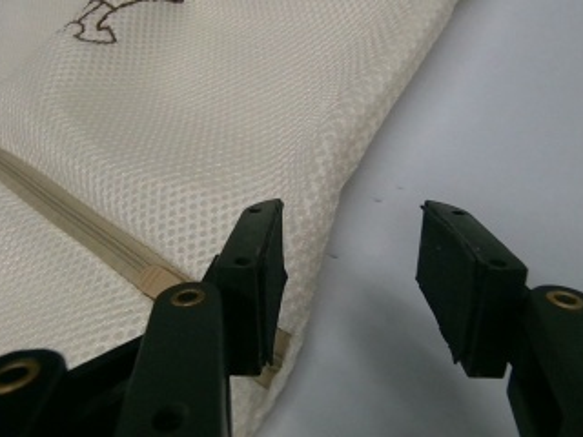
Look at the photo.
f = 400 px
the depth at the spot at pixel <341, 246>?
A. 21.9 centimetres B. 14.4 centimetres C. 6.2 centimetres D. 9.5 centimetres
B.
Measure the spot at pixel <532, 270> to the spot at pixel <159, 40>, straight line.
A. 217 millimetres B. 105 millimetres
A.
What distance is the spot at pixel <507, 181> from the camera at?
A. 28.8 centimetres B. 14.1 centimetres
B.
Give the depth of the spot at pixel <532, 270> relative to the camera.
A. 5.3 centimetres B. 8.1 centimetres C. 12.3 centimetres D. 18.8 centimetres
C.
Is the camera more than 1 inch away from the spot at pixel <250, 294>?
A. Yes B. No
A.
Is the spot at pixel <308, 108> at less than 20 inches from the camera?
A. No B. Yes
B.
